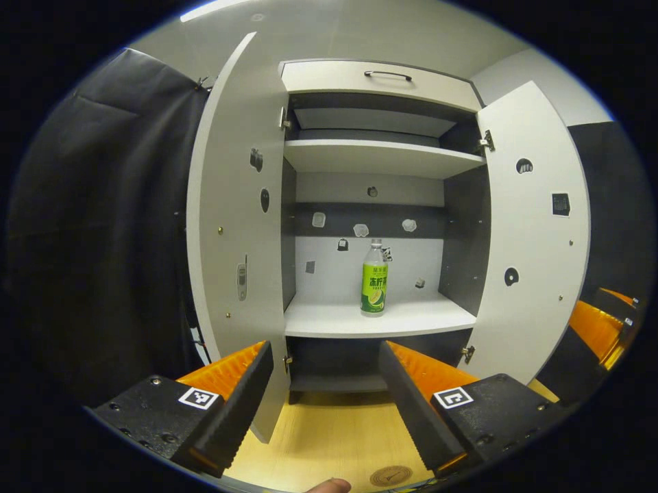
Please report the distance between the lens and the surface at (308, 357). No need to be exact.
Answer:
0.58 meters.
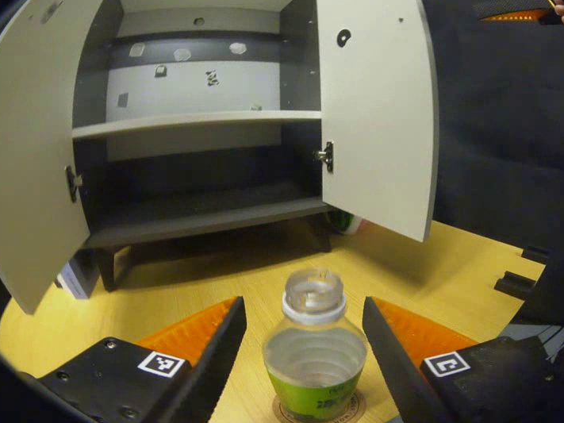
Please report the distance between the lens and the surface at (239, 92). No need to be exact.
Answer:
0.62 meters.
